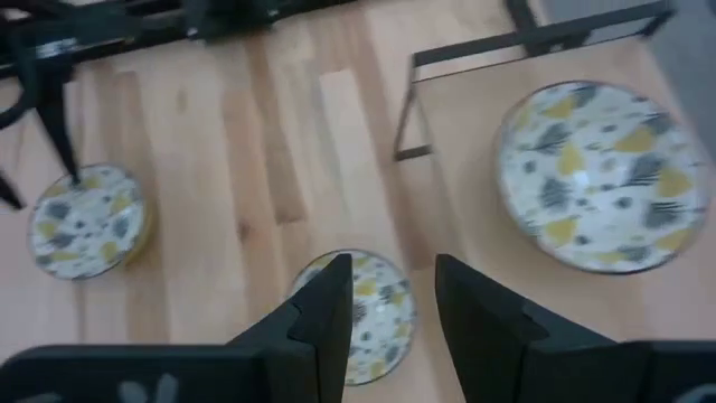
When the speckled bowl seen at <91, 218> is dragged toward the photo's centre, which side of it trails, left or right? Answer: Left.
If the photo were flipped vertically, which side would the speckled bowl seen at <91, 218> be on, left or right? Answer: Left.
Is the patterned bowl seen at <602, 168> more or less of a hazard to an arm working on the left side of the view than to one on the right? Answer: Less.
